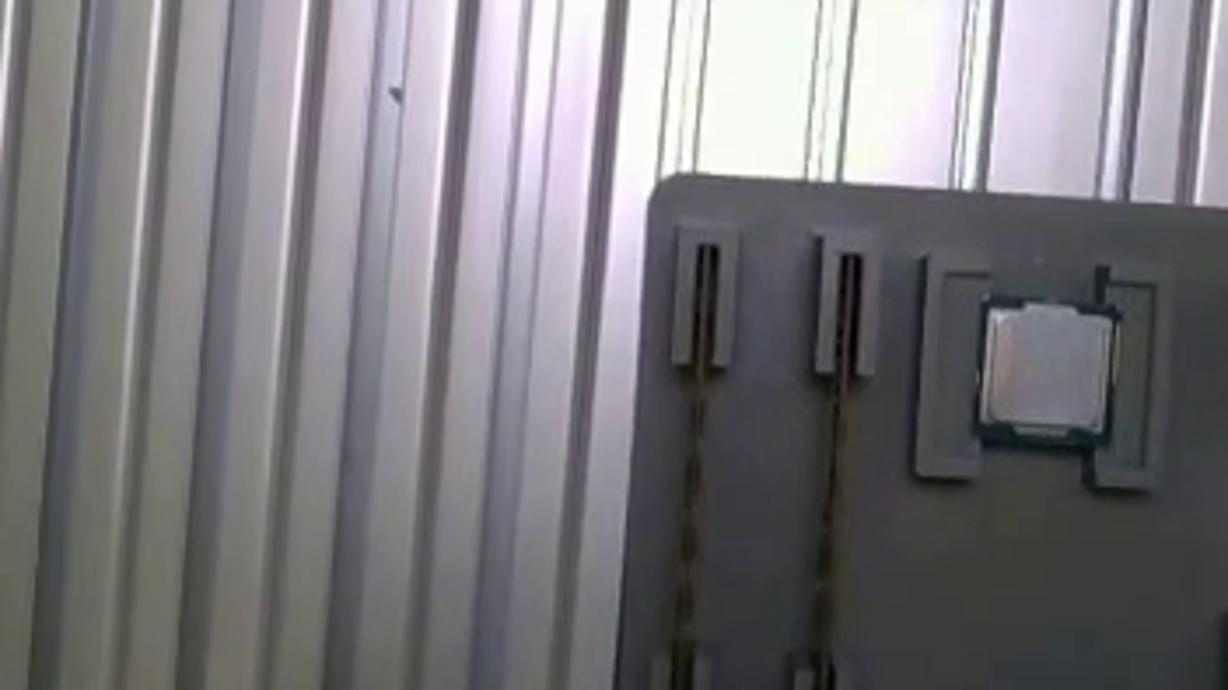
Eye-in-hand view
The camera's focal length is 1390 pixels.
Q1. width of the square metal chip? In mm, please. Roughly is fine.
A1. approximately 35 millimetres

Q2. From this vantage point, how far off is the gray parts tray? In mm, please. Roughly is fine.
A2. approximately 367 millimetres

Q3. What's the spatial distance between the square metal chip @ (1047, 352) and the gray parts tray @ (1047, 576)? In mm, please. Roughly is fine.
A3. approximately 61 millimetres

